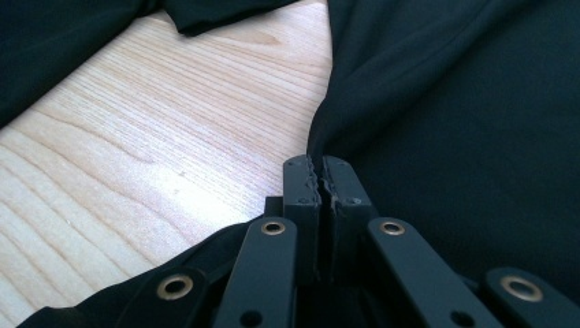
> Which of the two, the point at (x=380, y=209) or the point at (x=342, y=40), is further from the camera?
The point at (x=342, y=40) is further away.
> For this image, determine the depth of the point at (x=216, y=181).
117 millimetres.
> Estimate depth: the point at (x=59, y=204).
The camera is 109 millimetres from the point at (x=59, y=204).
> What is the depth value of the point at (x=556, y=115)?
Its depth is about 134 millimetres.
